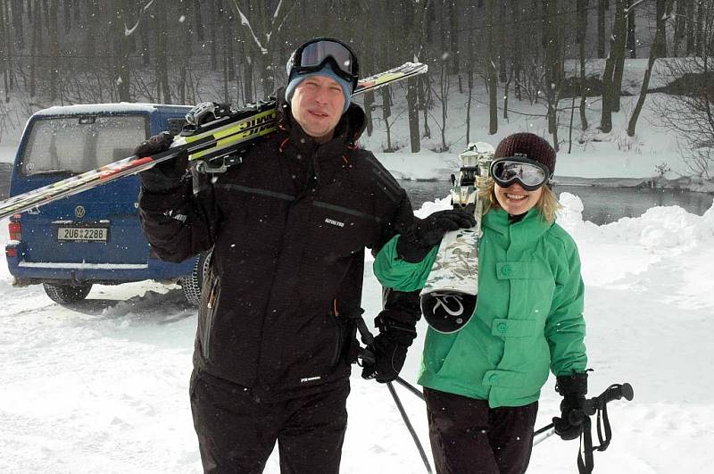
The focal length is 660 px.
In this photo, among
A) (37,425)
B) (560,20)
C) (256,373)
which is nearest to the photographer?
(256,373)

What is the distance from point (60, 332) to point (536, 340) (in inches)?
188

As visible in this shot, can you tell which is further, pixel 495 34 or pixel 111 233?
pixel 495 34

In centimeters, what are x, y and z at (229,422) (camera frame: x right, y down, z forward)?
(-42, 62, 217)

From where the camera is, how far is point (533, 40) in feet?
103

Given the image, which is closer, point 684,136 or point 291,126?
point 291,126

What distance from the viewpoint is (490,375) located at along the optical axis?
7.79 feet

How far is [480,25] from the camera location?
143 feet

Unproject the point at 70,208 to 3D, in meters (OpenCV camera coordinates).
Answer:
(-2.68, -0.27, 6.14)

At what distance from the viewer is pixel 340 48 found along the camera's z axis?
2.39 meters

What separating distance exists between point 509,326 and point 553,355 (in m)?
0.28

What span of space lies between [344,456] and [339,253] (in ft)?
5.55

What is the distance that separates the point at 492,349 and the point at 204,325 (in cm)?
104

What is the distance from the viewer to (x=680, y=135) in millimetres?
26703

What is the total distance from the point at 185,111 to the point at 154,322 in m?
2.08

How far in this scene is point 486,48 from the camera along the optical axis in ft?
109

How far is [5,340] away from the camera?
222 inches

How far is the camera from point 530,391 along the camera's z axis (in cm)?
245

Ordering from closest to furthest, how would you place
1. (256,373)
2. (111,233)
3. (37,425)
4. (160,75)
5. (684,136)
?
(256,373) < (37,425) < (111,233) < (684,136) < (160,75)

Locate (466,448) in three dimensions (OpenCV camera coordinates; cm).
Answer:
(39, 75, 234)

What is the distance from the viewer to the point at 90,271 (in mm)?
6078

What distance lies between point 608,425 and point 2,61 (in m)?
50.8
